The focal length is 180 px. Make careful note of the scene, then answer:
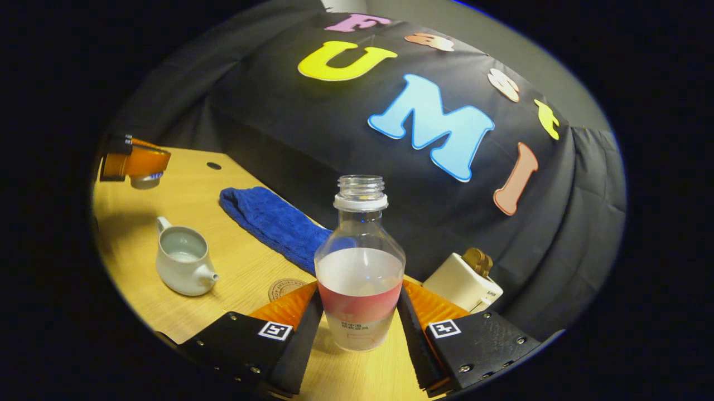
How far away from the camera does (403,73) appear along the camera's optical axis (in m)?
0.440

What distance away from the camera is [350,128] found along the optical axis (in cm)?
49.8

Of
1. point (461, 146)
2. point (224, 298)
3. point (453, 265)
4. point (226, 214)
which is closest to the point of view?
point (224, 298)

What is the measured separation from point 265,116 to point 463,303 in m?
0.881

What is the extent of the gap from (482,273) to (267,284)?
17.62 inches

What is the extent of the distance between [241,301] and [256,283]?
4.7 centimetres

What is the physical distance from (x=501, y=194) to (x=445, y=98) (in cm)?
40.8

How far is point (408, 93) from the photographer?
45.2 centimetres

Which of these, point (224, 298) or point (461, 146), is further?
point (461, 146)

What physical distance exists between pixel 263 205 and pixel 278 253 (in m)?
0.150

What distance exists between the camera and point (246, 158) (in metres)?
0.570

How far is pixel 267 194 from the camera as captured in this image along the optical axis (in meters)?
0.455

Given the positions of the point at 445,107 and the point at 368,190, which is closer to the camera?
the point at 368,190

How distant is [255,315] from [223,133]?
0.868 meters

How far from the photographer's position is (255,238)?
0.301 meters

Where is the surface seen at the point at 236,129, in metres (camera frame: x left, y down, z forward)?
(0.511, -0.362, 0.556)

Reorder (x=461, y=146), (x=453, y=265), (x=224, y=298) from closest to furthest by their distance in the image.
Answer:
(x=224, y=298), (x=453, y=265), (x=461, y=146)

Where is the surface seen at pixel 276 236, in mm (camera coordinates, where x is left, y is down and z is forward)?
(156, 70, 310)

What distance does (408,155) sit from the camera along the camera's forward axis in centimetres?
48.4

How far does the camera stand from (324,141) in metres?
0.516

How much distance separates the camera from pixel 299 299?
0.330ft

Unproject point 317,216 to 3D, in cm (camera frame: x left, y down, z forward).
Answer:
(13.0, 4.3, 55.5)

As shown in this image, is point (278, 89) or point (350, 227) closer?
point (350, 227)
